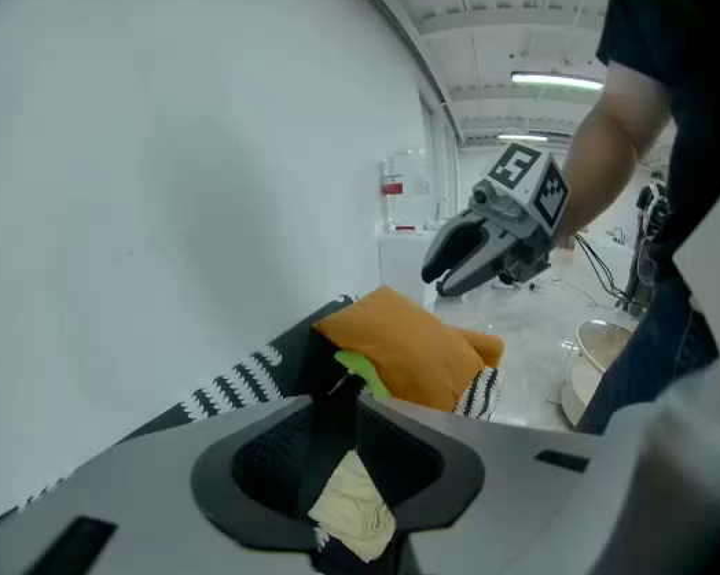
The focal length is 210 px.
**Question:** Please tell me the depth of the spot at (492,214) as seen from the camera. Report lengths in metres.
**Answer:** Approximately 0.223 meters

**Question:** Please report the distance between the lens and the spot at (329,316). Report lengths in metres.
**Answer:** Approximately 0.772 meters

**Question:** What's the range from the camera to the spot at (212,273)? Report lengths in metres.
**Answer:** Approximately 0.435 meters

